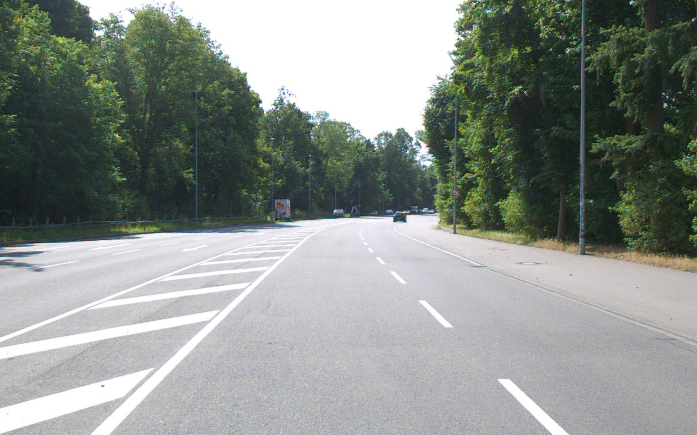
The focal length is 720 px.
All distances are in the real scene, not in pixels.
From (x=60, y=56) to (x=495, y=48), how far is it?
25.6 meters

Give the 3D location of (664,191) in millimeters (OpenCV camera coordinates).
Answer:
(10259, -800, 23611)

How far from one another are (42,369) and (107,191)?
4680 centimetres

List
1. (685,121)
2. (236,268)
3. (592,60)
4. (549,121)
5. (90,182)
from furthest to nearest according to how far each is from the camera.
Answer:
(90,182)
(549,121)
(592,60)
(685,121)
(236,268)

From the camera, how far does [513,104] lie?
3650cm

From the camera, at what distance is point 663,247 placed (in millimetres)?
24635

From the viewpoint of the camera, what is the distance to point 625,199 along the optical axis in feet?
81.8

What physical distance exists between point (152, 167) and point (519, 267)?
45.4m

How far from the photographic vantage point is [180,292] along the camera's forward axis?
1283 cm

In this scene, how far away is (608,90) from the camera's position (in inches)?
1177

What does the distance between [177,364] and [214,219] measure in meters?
55.0

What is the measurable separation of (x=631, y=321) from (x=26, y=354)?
837cm

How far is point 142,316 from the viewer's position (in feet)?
32.8

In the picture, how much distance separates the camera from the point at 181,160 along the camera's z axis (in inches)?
2354

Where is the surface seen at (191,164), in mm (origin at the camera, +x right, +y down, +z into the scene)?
(-14095, -4609, 64851)

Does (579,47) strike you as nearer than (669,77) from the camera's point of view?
No

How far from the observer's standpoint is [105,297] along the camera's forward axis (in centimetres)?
1192

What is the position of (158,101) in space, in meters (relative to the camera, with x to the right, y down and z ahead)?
(-15.97, -9.27, 60.41)

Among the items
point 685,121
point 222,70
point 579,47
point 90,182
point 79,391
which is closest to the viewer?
point 79,391

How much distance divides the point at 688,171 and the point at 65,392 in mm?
18750

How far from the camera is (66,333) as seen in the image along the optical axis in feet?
28.1

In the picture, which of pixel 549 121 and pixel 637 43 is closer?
pixel 637 43

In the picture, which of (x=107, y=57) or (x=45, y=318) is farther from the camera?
(x=107, y=57)
